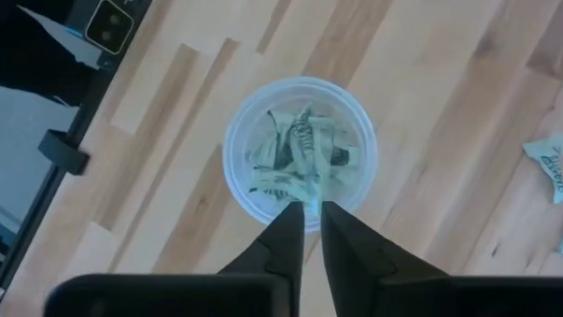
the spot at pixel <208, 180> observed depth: 0.307m
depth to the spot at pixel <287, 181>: 0.236m
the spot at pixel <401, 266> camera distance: 0.062m
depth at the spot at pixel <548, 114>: 0.261m
